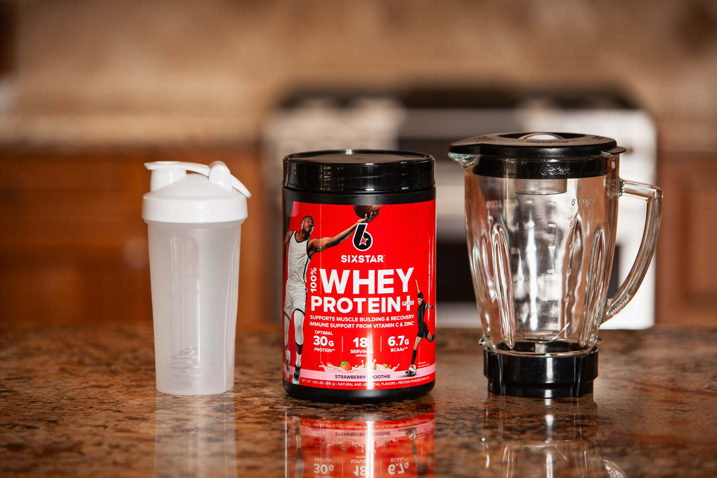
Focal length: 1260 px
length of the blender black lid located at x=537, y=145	160 mm
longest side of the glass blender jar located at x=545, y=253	250 mm
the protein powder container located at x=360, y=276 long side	227 mm
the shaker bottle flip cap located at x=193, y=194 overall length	98 mm
